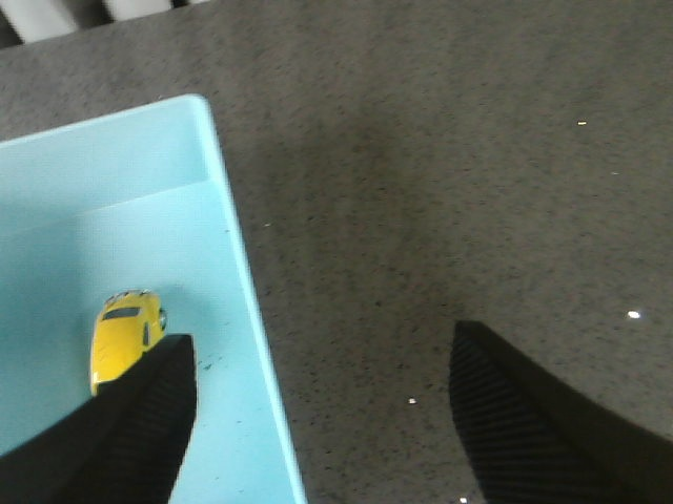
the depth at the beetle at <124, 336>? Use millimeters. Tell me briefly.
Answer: Roughly 361 mm.
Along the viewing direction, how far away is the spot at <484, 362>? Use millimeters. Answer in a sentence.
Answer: I'd estimate 97 mm.
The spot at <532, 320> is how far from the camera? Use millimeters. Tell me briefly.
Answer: About 413 mm from the camera.
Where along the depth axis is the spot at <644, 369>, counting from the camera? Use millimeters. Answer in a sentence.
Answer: Its depth is about 399 mm.
